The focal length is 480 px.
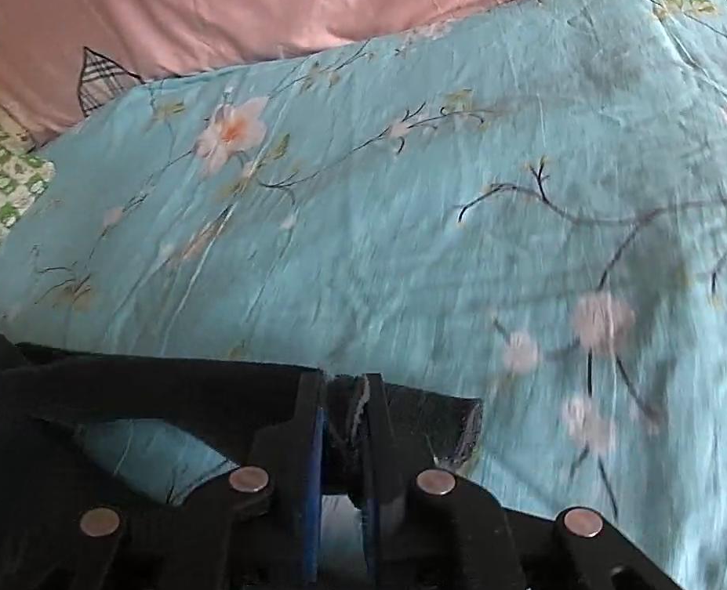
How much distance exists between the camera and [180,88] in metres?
0.552

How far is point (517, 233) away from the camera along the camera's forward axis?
0.755 ft

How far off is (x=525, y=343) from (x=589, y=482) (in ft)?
0.215

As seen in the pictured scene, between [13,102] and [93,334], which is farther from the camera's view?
[13,102]

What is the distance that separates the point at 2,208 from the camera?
2.036ft

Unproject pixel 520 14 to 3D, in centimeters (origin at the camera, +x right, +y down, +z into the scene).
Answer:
(14.3, -24.5, 35.8)

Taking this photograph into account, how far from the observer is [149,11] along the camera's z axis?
1.559 ft

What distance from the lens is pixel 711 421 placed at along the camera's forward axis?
5.23 inches

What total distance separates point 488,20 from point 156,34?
0.408 m

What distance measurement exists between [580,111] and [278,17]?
1.201 feet

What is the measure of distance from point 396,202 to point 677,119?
17.3 centimetres

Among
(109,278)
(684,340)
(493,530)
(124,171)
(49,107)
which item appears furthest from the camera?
(49,107)

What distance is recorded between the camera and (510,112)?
0.286 meters

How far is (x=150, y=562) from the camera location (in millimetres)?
59

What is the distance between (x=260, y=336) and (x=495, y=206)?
14.3 centimetres

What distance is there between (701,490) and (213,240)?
1.084ft

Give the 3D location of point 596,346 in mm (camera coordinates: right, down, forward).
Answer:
(92, 22, 175)

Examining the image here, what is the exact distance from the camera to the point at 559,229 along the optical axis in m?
0.219

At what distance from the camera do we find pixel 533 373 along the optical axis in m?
0.183

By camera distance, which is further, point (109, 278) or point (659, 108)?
point (109, 278)

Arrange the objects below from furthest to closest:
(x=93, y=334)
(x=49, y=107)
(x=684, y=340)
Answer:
(x=49, y=107), (x=93, y=334), (x=684, y=340)

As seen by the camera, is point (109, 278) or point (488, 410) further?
point (109, 278)

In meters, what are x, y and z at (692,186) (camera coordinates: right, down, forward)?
(0.160, -0.049, 0.189)
